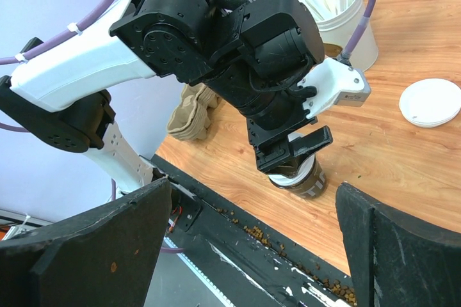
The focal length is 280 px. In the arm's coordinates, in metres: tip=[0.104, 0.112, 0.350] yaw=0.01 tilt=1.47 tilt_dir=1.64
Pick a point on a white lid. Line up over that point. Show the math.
White lid: pixel (431, 98)
Spot straight below the gripper: (379, 274)
Gap right in the image ≈ 0.145 m
Gap up in the image ≈ 0.258 m
Image right, in the arm's axes = (cos(yaw), sin(yaw)) = (cos(0.01), sin(0.01)) = (1.000, 0.010)
Image up, in the arm's axes = (-sin(yaw), cos(yaw)) = (-0.010, 1.000)
Move = gap right × image right + gap up × image up = 0.145 × (1.000, 0.010) + 0.258 × (-0.010, 1.000) = (0.142, 0.259) m
Target = tip + move = (0.104, 0.112) + (0.142, 0.259) = (0.246, 0.371) m
Length of the move = √(0.142² + 0.259²) = 0.295 m
Lined up before moving (within 0.02 m)? 0.295 ≥ 0.02, so no
